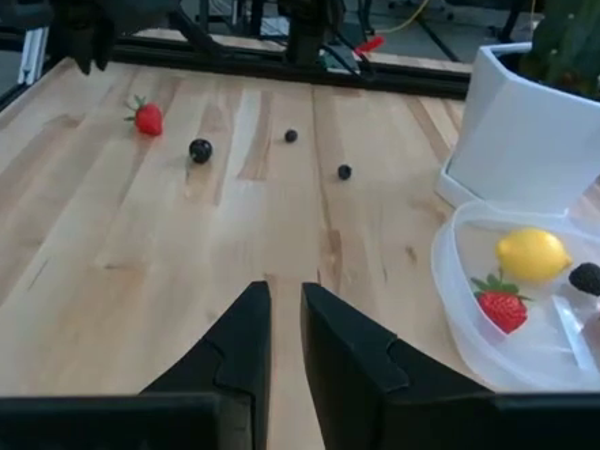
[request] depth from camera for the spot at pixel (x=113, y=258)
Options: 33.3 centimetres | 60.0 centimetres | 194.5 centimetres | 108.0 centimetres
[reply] 33.3 centimetres
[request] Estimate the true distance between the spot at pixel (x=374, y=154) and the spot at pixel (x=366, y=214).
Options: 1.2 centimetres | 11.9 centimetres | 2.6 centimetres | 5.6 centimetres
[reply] 11.9 centimetres
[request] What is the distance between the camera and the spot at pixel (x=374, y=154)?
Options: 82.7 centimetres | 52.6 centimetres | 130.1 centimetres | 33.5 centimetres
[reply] 52.6 centimetres
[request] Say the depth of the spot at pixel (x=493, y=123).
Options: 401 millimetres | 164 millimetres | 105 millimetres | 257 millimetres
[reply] 401 millimetres
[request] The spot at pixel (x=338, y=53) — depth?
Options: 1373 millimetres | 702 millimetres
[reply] 702 millimetres
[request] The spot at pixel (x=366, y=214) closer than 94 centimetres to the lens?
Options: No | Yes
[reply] Yes
